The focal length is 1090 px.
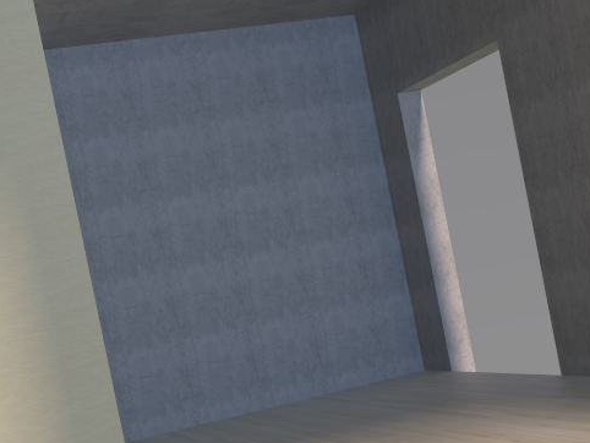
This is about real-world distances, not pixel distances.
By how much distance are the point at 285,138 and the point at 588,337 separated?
9.51 ft

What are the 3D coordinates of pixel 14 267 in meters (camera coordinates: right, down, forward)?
(-0.58, 0.10, 2.24)

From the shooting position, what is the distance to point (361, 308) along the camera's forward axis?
8161mm

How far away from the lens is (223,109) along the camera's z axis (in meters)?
7.98

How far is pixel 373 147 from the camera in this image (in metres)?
8.34

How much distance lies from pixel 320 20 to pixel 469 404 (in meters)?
3.48

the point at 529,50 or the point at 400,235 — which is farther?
the point at 400,235

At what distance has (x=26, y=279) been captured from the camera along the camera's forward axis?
2247mm

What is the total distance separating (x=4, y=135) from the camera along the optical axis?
2268 millimetres

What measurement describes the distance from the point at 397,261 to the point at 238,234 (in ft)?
4.19

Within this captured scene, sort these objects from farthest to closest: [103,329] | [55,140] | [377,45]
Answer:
[377,45] → [103,329] → [55,140]

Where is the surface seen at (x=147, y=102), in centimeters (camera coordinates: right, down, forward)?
(-104, -84, 780)

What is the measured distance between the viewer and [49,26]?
7042 mm

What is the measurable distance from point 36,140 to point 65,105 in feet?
17.9

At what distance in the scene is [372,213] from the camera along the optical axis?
27.2 ft

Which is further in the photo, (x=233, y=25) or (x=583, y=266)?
(x=233, y=25)

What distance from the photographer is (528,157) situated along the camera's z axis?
648cm

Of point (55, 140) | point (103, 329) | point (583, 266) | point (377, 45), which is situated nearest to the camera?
point (55, 140)

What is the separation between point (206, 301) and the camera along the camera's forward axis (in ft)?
25.5

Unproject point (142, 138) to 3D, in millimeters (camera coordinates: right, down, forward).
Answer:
(-1075, -578, 7757)

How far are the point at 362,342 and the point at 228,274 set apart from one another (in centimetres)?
116

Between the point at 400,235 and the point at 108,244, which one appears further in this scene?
the point at 400,235

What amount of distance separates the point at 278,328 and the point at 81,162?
1836mm
